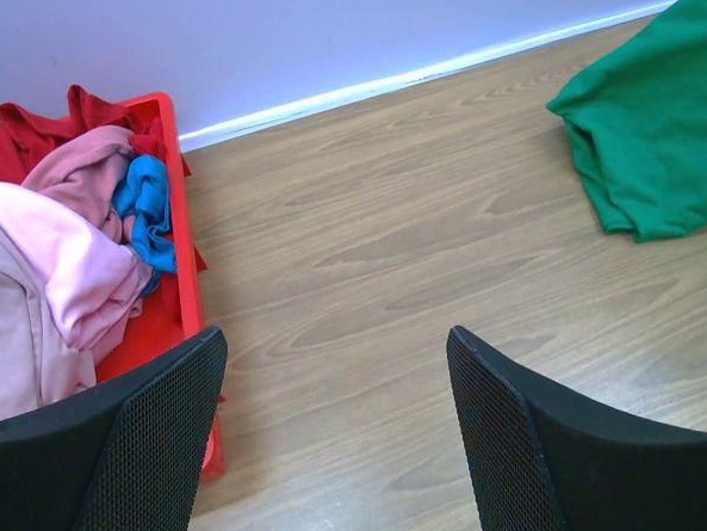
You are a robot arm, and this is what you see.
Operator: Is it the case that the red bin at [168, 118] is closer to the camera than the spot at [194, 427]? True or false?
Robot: False.
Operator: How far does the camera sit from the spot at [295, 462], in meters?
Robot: 0.370 m.
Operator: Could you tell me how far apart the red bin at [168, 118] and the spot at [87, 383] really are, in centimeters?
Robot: 28.7 cm.
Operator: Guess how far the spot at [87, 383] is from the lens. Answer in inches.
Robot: 15.7 in.
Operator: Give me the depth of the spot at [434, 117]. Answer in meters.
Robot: 0.590 m.
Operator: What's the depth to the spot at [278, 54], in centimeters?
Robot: 57.6 cm.
